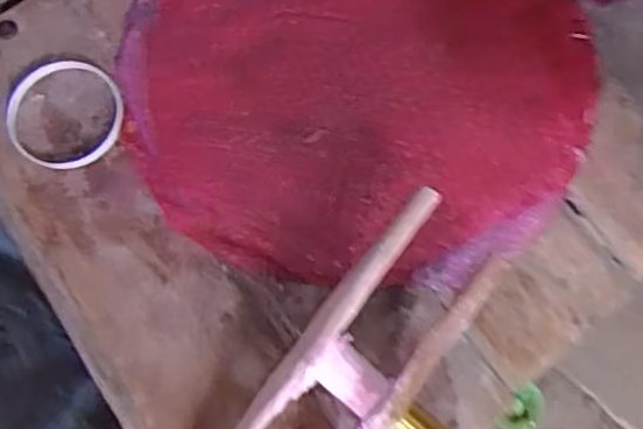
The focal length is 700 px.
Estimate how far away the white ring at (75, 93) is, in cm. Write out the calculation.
Opposite edges: (5, 114), (124, 114)
True span ≈ 9.8 cm
Apparent span = 124 − 5 = 119 px
Distance = focal length × true span / apparent span = 700 × 9.8 / 119 = 57.6 cm
